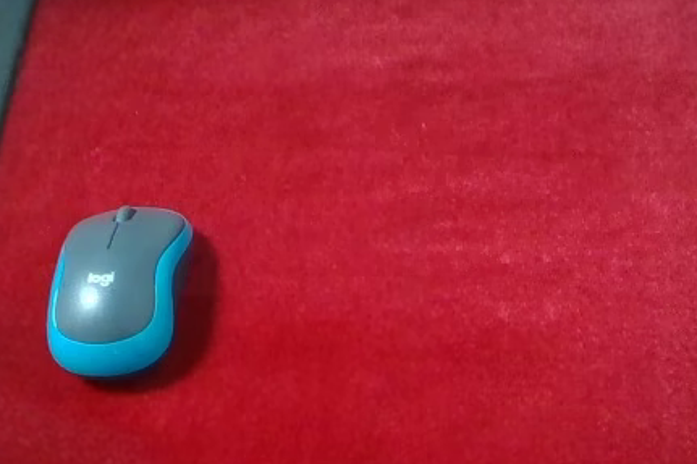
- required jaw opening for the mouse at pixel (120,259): 5.4 cm.
